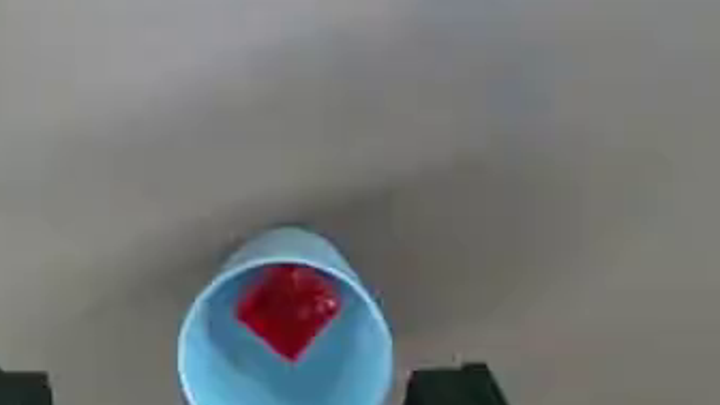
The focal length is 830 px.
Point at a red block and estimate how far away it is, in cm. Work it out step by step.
Position in the image: (288, 307)
Opposite edges: (258, 278), (321, 331)
Apparent size = √((321 - 258)² + (331 - 278)²) = 82 px
Physical size ≈ 3.2 cm
Distance from the camera = focal length · physical size / apparent size = 830 · 3.2 / 82 = 32.4 cm
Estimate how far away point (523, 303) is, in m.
0.383
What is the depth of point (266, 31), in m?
0.367
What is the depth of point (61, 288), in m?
0.381
